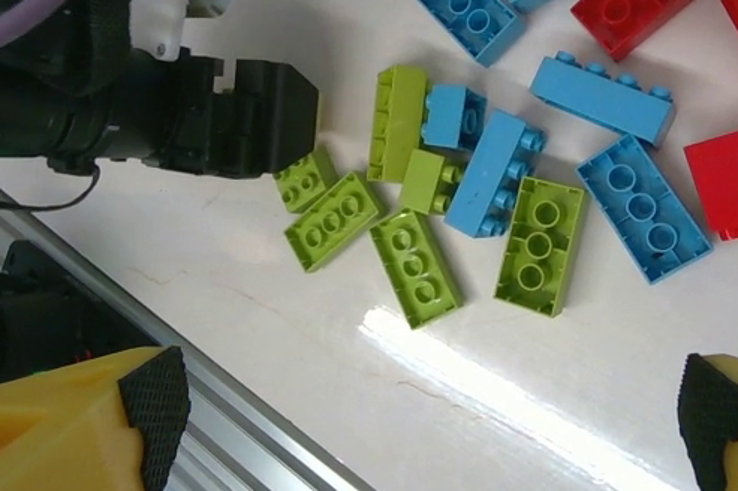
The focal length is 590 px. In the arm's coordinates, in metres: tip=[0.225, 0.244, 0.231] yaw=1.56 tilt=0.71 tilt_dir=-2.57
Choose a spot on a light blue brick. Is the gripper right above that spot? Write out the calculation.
Light blue brick: at (463, 3)
Where the gripper would land: (619, 281)
Error right in the picture ~ -0.077 m
Error up in the picture ~ 0.149 m
Picture right, in the arm's axes = (cos(yaw), sin(yaw)) = (cos(1.56), sin(1.56)) = (0.011, 1.000)
Picture up, in the arm's axes = (-sin(yaw), cos(yaw)) = (-1.000, 0.011)
Move = error right * picture right + error up * picture up = -0.077 * (0.011, 1.000) + 0.149 * (-1.000, 0.011) = (-0.150, -0.075) m
Target = tip + move = (0.225, 0.244) + (-0.150, -0.075) = (0.075, 0.169) m
Length of the move = sqrt((-0.150)**2 + (-0.075)**2) = 0.168 m
Lined up (within 0.02 m)? 0.168 >= 0.02, so no
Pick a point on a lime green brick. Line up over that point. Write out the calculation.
Lime green brick: at (349, 205)
Where the gripper would land: (619, 281)
Error right in the picture ~ -0.153 m
Error up in the picture ~ 0.039 m
Picture right, in the arm's axes = (cos(yaw), sin(yaw)) = (cos(1.56), sin(1.56)) = (0.011, 1.000)
Picture up, in the arm's axes = (-sin(yaw), cos(yaw)) = (-1.000, 0.011)
Move = error right * picture right + error up * picture up = -0.153 * (0.011, 1.000) + 0.039 * (-1.000, 0.011) = (-0.041, -0.153) m
Target = tip + move = (0.225, 0.244) + (-0.041, -0.153) = (0.184, 0.091) m
Length of the move = sqrt((-0.041)**2 + (-0.153)**2) = 0.158 m
Lined up before moving (within 0.02 m)? 0.158 >= 0.02, so no
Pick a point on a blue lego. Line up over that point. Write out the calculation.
Blue lego: at (656, 226)
Where the gripper would land: (619, 281)
Error right in the picture ~ 0.019 m
Error up in the picture ~ 0.026 m
Picture right, in the arm's axes = (cos(yaw), sin(yaw)) = (cos(1.56), sin(1.56)) = (0.011, 1.000)
Picture up, in the arm's axes = (-sin(yaw), cos(yaw)) = (-1.000, 0.011)
Move = error right * picture right + error up * picture up = 0.019 * (0.011, 1.000) + 0.026 * (-1.000, 0.011) = (-0.026, 0.019) m
Target = tip + move = (0.225, 0.244) + (-0.026, 0.019) = (0.199, 0.263) m
Length of the move = sqrt((-0.026)**2 + 0.019**2) = 0.032 m
Lined up before moving (within 0.02 m)? 0.032 >= 0.02, so no
